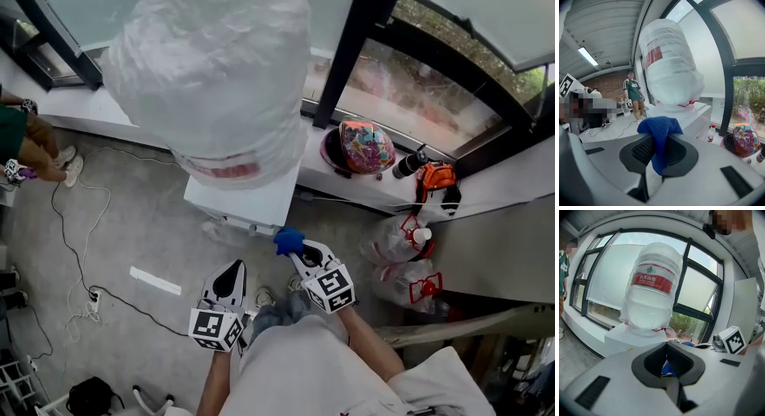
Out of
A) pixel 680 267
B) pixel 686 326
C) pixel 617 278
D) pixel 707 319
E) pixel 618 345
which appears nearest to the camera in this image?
pixel 618 345

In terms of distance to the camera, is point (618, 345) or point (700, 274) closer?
point (618, 345)

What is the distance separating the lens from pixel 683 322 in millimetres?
1115

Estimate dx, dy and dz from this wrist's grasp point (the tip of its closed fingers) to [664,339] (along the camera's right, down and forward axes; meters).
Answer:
(-0.005, 0.096, 0.214)

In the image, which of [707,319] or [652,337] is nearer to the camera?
[652,337]

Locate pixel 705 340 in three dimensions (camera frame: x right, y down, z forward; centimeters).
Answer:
(88.3, 56.2, 100.3)

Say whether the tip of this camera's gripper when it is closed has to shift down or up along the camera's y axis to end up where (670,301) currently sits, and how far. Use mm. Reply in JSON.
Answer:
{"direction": "up", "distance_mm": 108}

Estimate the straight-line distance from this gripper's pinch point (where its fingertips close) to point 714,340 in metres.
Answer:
0.180

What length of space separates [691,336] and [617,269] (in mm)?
1985

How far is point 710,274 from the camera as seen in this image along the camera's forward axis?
0.839 m

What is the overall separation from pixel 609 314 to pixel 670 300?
1446 mm

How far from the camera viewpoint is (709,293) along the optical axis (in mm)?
1010

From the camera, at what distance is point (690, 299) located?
1.026 m

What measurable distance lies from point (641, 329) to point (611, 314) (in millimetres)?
1271

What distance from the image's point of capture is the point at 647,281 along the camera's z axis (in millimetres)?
213

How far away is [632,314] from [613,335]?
13.1cm

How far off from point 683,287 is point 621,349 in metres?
1.097

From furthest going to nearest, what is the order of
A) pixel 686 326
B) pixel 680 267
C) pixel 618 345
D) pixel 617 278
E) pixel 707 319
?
pixel 686 326
pixel 707 319
pixel 617 278
pixel 680 267
pixel 618 345

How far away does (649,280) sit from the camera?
0.697ft

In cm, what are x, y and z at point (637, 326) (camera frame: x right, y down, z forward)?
(-11.2, 6.2, 27.2)

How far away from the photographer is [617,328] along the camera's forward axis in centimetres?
27.7

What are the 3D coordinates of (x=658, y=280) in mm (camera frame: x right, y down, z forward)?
(-16, -124, 216)

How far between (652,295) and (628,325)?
0.199 meters

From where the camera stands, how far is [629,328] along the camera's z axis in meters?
0.287

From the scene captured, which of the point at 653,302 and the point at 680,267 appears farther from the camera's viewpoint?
the point at 680,267

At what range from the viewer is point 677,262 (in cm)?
23.3

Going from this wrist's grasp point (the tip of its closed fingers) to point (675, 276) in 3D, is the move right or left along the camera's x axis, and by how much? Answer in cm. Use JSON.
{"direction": "right", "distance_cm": 4.3}
